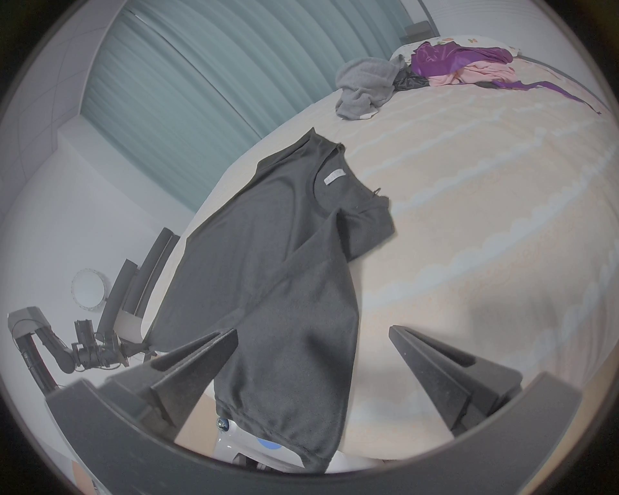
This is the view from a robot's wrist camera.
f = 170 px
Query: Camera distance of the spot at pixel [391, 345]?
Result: About 9 cm.
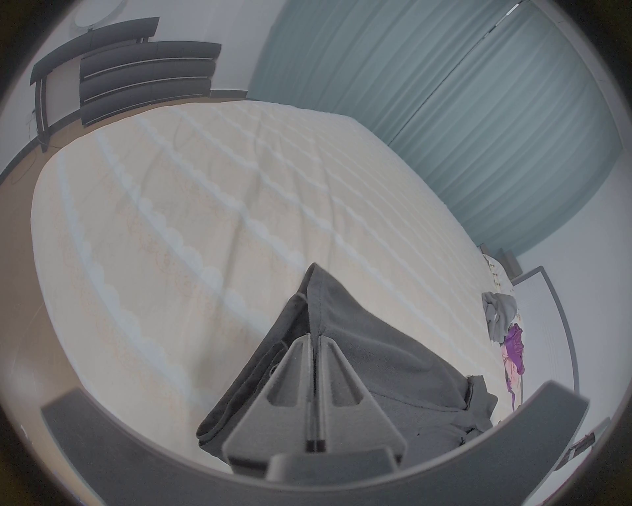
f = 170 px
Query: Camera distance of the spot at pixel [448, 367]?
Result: About 21 cm.
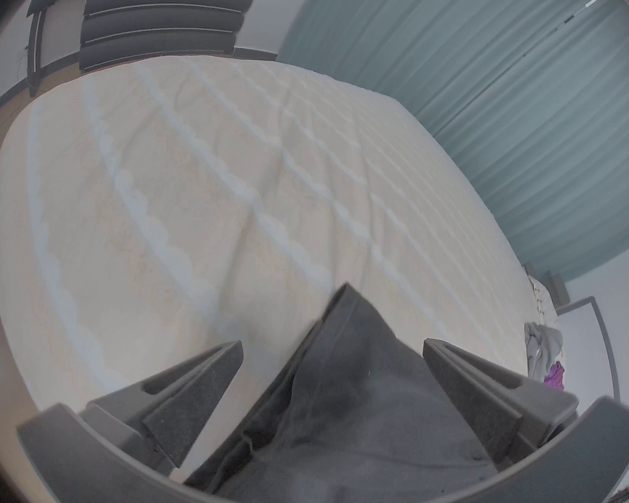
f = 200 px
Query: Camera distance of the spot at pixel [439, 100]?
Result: About 96 cm.
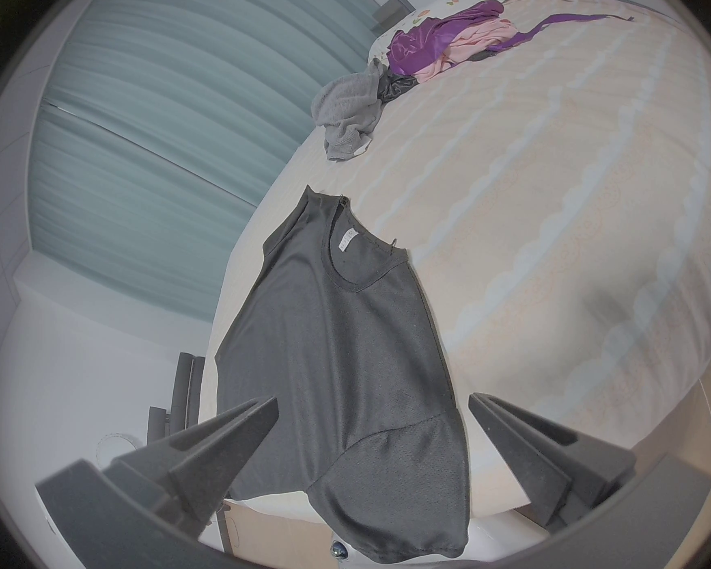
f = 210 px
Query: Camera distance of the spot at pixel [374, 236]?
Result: About 24 cm.
